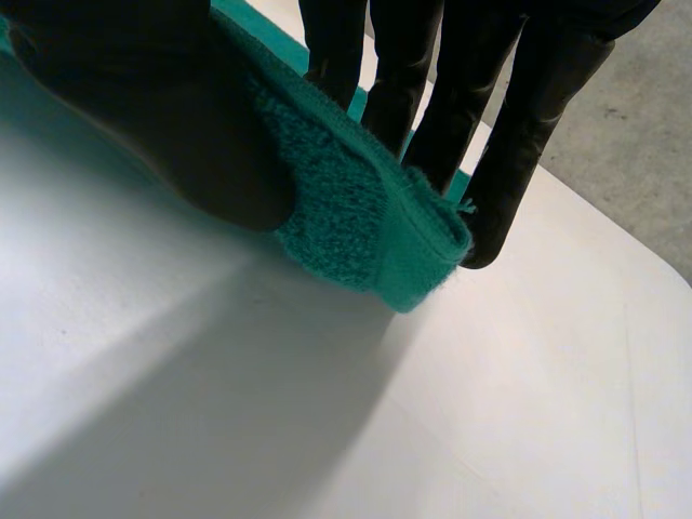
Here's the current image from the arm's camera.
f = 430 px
point x=573, y=129 z-depth - 23 in.
point x=614, y=120 → point x=603, y=185 length - 4 in.
3D distance between point x=633, y=32 and point x=687, y=165 - 7 in.
point x=573, y=129–point x=683, y=157 distance - 5 in.
